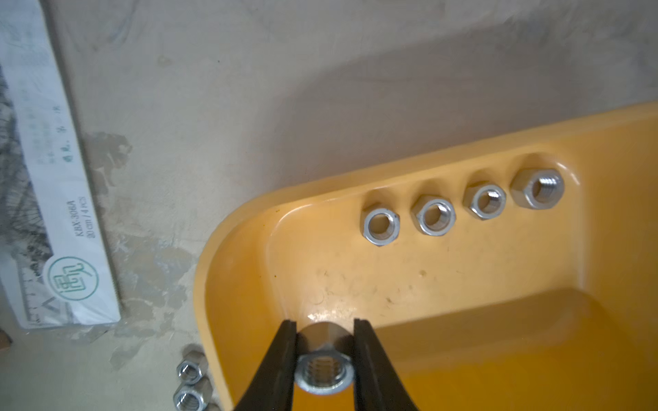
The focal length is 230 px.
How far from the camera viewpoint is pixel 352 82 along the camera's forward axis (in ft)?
0.49

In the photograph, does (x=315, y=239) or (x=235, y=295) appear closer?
(x=235, y=295)

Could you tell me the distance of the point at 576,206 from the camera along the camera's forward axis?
0.524 ft

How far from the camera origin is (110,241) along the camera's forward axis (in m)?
0.17

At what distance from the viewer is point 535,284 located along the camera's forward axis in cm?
17.1

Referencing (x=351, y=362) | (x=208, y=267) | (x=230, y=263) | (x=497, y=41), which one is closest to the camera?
(x=351, y=362)

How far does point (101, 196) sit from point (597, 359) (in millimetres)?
352

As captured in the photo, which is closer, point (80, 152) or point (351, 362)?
point (351, 362)

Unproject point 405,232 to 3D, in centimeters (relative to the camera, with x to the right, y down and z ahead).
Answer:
(5.4, 1.7, 16.4)

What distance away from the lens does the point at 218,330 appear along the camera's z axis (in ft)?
0.37

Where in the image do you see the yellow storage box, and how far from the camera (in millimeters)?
[213,278], 108 millimeters

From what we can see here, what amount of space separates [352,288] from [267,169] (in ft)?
0.33

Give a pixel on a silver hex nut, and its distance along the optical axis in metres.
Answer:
(325, 374), 0.081 metres

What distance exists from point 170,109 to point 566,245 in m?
0.29

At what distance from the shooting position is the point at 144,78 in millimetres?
149

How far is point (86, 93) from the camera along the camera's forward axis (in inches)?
5.93

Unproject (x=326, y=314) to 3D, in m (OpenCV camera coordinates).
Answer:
(-0.002, 0.076, 0.175)

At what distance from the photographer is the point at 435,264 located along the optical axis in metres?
0.17

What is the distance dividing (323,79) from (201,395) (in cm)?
23.8
